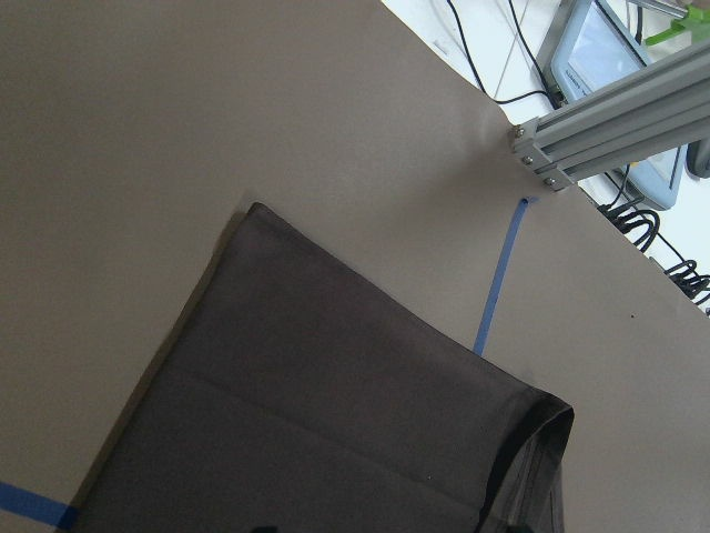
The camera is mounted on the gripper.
**Question:** Work out how far the spot at 560,218 is from the camera's viewpoint. Answer in mm.
**Answer:** 492

**Question:** Say whether the spot at 544,21 is located less than 1300 mm from the camera that shot this.
**Answer:** Yes.

**Question:** Check which of the spot at 377,322 and the spot at 168,354 is farther from the camera.
**Answer:** spot at 377,322

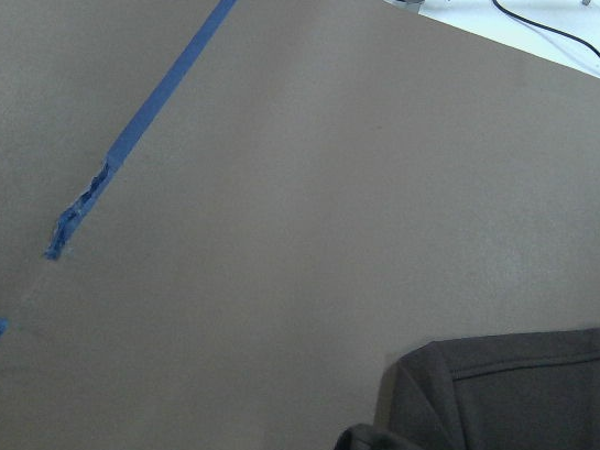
**Question:** Work out how far the spot at 380,98 is from the camera's viewpoint. Answer in mm.
**Answer:** 312

**Question:** Say whether the spot at 288,264 is located less than 500 mm from the camera that shot this.
**Answer:** Yes.

**Question:** Check which of the spot at 8,91 and the spot at 394,407 is farther from the camera.
**Answer:** spot at 8,91

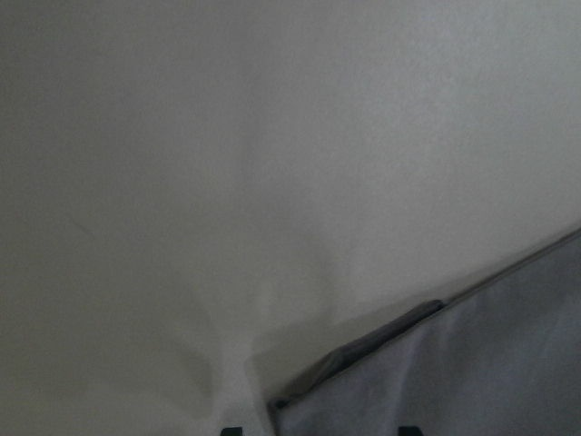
**Question:** Work out how far the spot at 421,123 is from the camera's viewpoint. Answer in mm.
**Answer:** 195

**Question:** Say whether the spot at 163,78 is located less than 400 mm from the camera that shot this.
**Answer:** Yes.

**Question:** Check which of the spot at 396,383 and the spot at 126,411 is farther from the camera.
**Answer:** spot at 396,383

